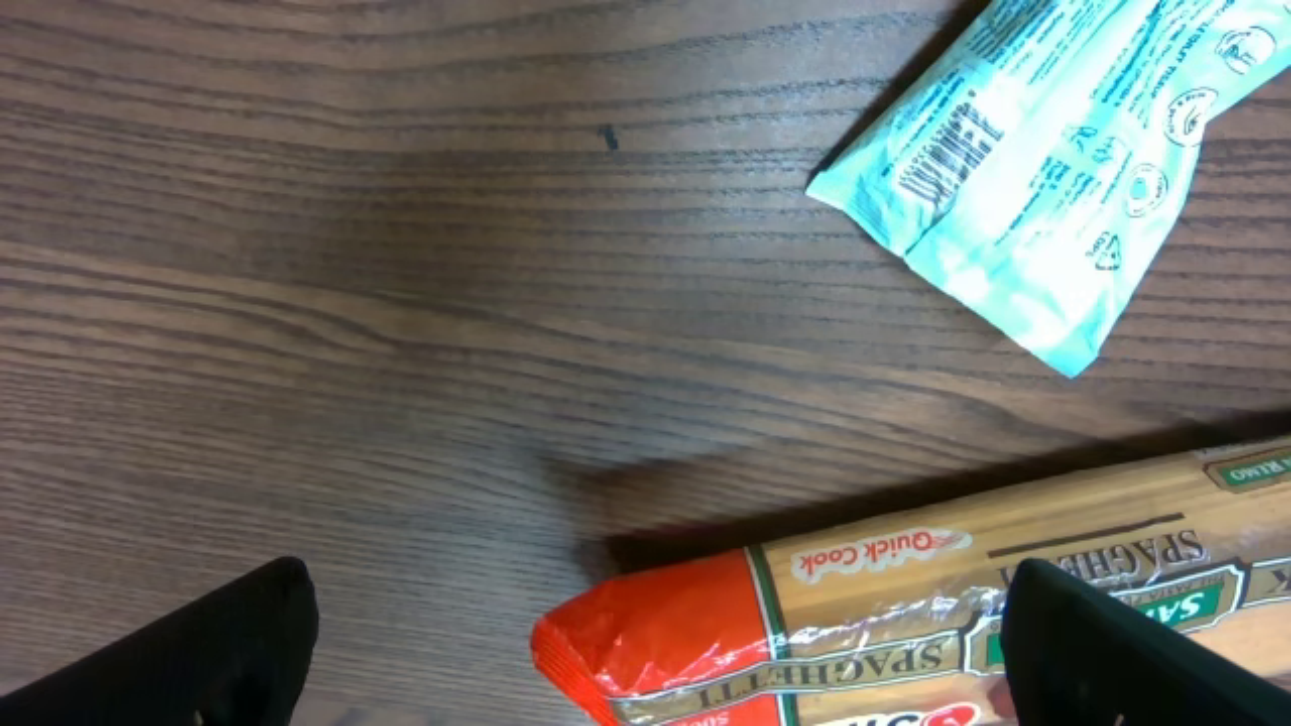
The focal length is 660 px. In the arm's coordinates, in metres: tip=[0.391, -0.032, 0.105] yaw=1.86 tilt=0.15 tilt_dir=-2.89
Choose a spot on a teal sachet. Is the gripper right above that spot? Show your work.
Teal sachet: pixel (1070, 162)
Where the gripper would land: (644, 364)
Offset right in the image ≈ 0.103 m
Offset up in the image ≈ 0.061 m
Image right, in the arm's axes = (cos(yaw), sin(yaw)) = (cos(1.86), sin(1.86)) = (-0.285, 0.958)
Image up, in the arm's axes = (-sin(yaw), cos(yaw)) = (-0.958, -0.285)
Move = offset right × image right + offset up × image up = 0.103 × (-0.285, 0.958) + 0.061 × (-0.958, -0.285) = (-0.088, 0.081) m
New position = tip + move = (0.391, -0.032) + (-0.088, 0.081) = (0.303, 0.049) m
Length of the move = √((-0.088)² + 0.081²) = 0.120 m
Lined up (within 0.02 m)? 0.120 ≥ 0.02, so no
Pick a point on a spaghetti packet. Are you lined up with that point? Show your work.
Spaghetti packet: pixel (908, 626)
Where the gripper would land: (644, 364)
Offset right in the image ≈ 0.075 m
Offset up in the image ≈ -0.063 m
Image right, in the arm's axes = (cos(yaw), sin(yaw)) = (cos(1.86), sin(1.86)) = (-0.285, 0.958)
Image up, in the arm's axes = (-sin(yaw), cos(yaw)) = (-0.958, -0.285)
Move = offset right × image right + offset up × image up = 0.075 × (-0.285, 0.958) + (-0.063) × (-0.958, -0.285) = (0.039, 0.090) m
New position = tip + move = (0.391, -0.032) + (0.039, 0.090) = (0.430, 0.058) m
Length of the move = √(0.039² + 0.090²) = 0.098 m
Lined up (within 0.02 m)? 0.098 ≥ 0.02, so no
